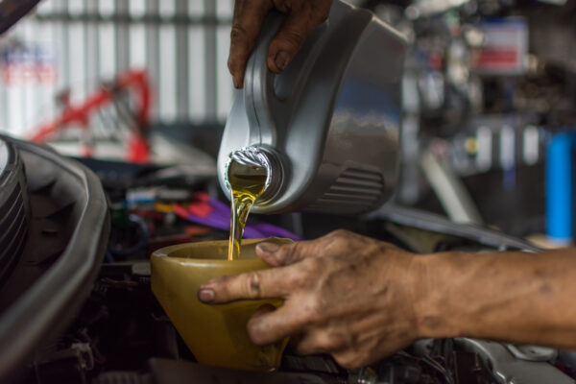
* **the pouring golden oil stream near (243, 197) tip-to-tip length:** 84mm
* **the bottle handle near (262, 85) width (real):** 26mm
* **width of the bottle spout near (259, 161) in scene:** 52mm
